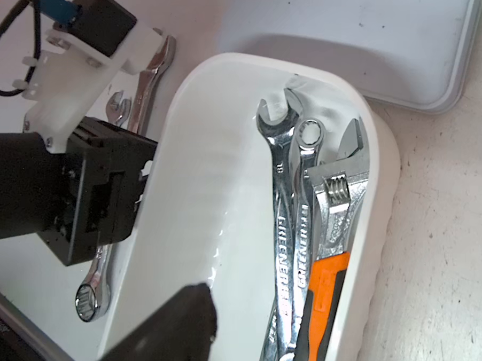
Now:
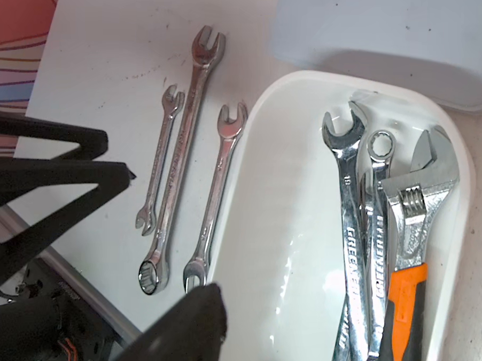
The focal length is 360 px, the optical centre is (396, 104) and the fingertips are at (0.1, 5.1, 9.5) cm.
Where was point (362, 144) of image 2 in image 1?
[295, 132]
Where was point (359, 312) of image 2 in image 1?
[287, 303]
